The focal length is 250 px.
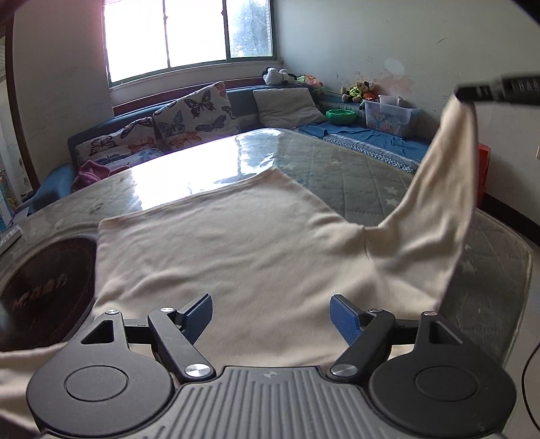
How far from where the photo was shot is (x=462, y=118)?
0.562ft

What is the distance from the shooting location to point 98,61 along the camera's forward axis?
3.796 feet

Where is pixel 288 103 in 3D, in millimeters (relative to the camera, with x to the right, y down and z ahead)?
(164, -1186, 1995)

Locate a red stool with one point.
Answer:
(483, 176)

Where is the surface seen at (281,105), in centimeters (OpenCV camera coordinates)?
(10.0, -114.9, 197.7)

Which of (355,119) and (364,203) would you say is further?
(355,119)

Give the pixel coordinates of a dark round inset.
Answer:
(44, 287)

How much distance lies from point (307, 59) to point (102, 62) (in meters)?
2.097

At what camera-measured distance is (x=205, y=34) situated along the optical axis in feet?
6.633

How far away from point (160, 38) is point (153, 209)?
2.678 meters

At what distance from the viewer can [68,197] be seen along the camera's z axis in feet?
1.431

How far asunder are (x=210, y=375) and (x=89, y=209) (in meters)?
0.450

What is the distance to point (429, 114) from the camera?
1519mm

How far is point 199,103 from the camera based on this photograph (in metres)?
1.626

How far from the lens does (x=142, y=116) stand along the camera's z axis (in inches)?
59.48

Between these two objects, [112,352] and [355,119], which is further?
[355,119]

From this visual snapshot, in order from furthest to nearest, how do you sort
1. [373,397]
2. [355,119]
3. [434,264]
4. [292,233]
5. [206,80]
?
[206,80] → [355,119] → [292,233] → [434,264] → [373,397]

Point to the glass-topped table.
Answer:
(365, 169)

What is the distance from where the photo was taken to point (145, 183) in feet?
1.405

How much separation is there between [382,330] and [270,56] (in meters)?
3.355
